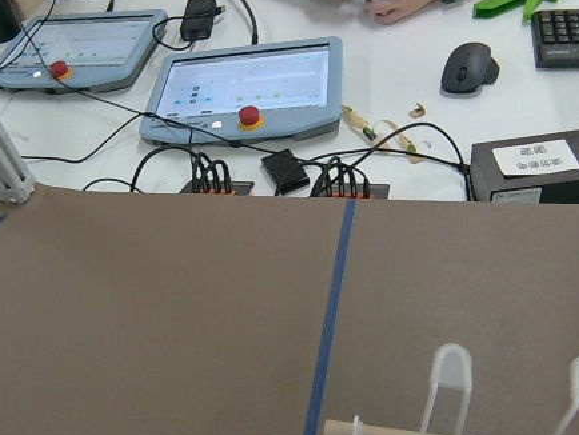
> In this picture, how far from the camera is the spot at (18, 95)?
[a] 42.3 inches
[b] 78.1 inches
a
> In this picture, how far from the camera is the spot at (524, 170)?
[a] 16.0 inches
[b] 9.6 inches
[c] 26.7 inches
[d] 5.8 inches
c
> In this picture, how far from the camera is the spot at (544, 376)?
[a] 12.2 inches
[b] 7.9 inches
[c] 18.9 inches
c
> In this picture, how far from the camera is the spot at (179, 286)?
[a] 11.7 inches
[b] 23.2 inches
b
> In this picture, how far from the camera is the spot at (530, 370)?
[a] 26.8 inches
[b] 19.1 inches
b
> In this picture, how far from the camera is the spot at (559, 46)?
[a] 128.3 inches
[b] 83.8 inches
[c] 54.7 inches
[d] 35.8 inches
d
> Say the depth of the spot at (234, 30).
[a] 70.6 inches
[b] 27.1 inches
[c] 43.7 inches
c
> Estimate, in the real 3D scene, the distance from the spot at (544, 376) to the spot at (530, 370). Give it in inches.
0.4 inches.
